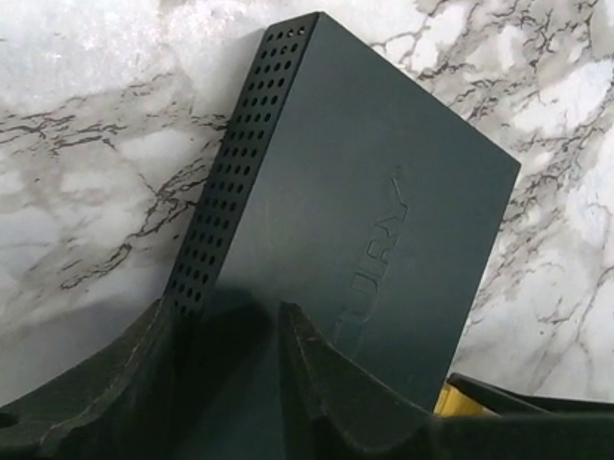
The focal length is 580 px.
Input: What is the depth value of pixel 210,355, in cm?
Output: roughly 14.7 cm
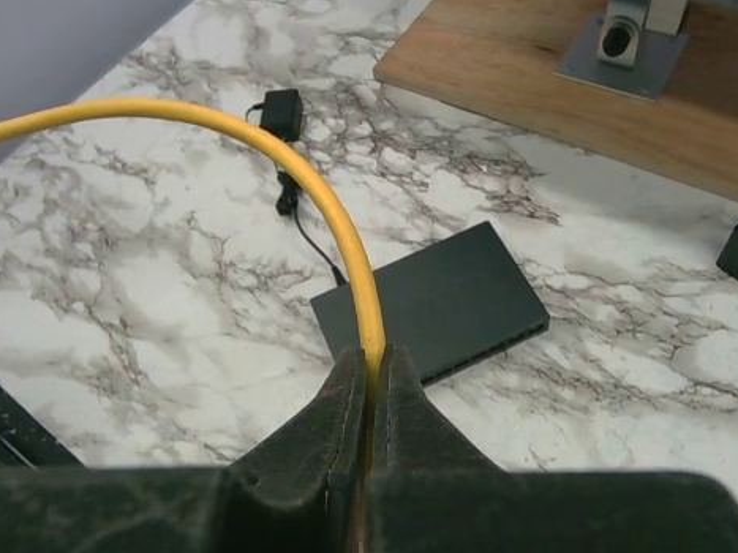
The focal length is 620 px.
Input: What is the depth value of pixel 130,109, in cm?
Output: roughly 19.3 cm
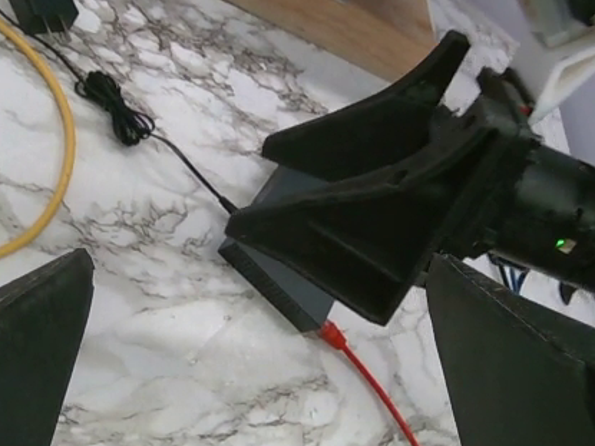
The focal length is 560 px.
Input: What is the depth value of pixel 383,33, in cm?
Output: roughly 67.2 cm
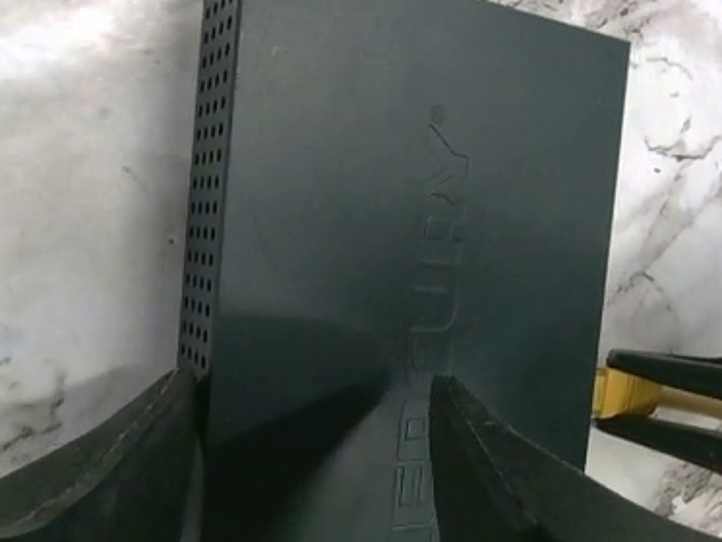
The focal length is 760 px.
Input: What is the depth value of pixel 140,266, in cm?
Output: roughly 16.2 cm
